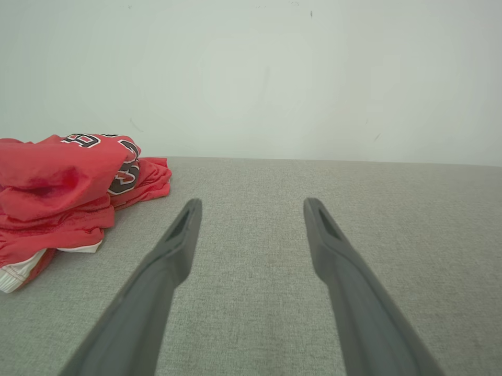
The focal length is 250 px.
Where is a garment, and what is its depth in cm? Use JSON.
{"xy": [40, 198], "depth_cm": 22.6}
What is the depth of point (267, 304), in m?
0.21
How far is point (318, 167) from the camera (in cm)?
42.0
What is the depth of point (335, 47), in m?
0.51
